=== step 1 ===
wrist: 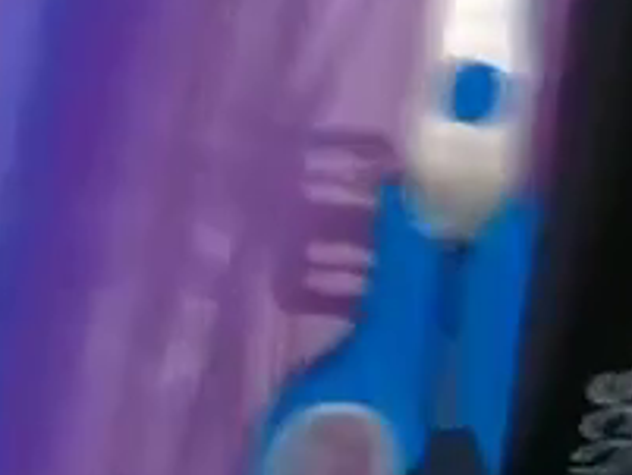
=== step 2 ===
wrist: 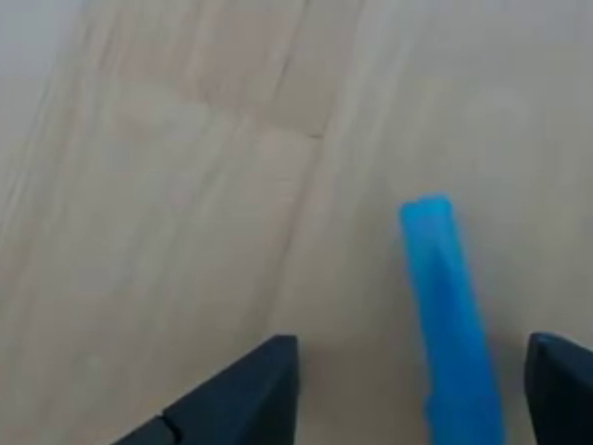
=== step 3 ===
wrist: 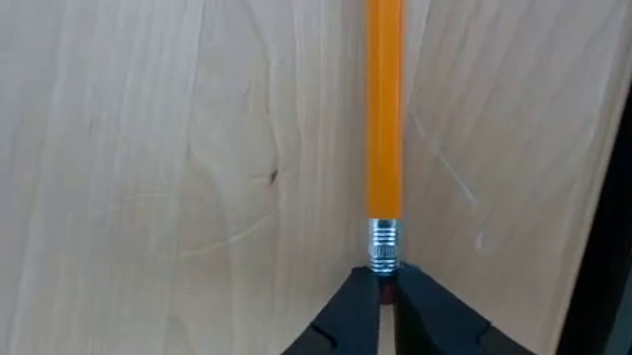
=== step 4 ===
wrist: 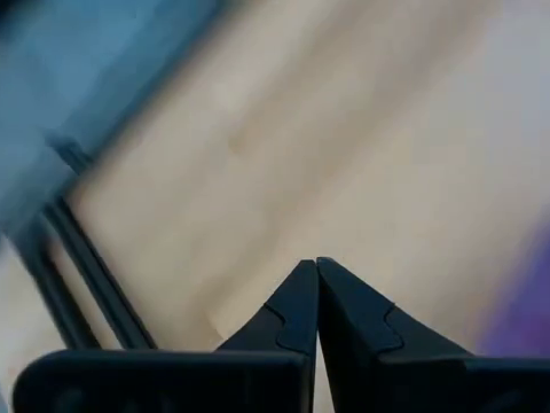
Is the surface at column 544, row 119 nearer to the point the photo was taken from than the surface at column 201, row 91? Yes.
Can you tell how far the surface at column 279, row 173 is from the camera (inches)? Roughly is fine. 16in.
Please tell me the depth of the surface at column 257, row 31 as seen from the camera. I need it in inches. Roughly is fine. 19in.
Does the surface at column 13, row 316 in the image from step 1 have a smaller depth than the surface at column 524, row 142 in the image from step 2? No.
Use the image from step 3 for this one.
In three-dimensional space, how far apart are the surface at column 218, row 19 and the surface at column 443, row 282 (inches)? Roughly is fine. 3in.
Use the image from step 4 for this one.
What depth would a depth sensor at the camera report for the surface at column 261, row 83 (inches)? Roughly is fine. 18in.
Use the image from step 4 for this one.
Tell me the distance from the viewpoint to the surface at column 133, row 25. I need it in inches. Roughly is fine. 74in.
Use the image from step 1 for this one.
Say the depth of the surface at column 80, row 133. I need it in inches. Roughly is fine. 7in.
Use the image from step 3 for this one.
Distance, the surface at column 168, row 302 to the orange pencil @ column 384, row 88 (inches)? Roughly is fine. 3in.
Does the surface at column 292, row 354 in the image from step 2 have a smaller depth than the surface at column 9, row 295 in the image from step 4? Yes.
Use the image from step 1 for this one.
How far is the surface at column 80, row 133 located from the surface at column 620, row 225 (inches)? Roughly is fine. 6in.
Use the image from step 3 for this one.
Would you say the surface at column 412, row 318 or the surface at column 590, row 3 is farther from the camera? The surface at column 590, row 3.
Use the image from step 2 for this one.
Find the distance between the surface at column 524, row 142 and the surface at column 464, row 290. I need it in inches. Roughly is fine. 1in.
